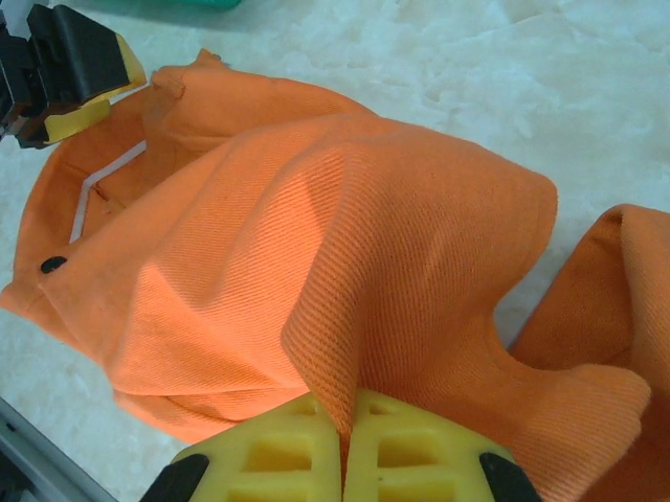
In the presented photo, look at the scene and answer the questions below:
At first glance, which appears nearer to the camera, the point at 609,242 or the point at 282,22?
the point at 609,242

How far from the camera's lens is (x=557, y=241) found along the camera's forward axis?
0.247m

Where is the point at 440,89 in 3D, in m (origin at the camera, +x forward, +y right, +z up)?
(0.300, 0.077, 0.122)

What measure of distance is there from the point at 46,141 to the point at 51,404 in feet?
0.764

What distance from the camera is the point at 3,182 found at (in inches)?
19.23

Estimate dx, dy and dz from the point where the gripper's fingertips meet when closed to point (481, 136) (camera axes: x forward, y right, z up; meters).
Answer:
(0.186, 0.099, 0.117)

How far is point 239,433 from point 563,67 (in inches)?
11.94

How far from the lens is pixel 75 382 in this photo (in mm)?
365

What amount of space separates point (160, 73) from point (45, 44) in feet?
0.312

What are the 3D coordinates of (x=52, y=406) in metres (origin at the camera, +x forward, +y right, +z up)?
(0.369, -0.256, -0.137)

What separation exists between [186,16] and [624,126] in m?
0.419

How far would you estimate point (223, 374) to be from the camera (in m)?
0.188

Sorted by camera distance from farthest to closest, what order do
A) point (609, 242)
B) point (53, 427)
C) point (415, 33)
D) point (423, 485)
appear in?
point (53, 427), point (415, 33), point (609, 242), point (423, 485)

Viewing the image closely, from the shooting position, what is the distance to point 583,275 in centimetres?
22.7

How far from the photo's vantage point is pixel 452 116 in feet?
0.956

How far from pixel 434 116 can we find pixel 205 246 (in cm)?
19.9

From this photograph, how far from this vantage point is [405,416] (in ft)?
0.250

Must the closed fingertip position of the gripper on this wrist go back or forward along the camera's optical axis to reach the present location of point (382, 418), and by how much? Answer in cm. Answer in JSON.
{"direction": "back", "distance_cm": 1.8}

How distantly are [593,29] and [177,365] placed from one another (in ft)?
1.069

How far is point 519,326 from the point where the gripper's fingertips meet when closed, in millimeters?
185

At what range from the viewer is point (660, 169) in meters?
0.235

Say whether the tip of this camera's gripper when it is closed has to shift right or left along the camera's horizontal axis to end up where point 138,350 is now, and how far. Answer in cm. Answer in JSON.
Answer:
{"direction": "left", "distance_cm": 9.9}

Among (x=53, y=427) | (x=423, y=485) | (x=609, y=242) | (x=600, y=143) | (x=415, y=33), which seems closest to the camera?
(x=423, y=485)

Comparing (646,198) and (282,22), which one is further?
(282,22)

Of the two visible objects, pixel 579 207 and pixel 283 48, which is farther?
pixel 283 48

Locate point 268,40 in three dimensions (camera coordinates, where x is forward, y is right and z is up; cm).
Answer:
(37.8, -6.2, 19.9)

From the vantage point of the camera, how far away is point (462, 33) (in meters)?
0.304
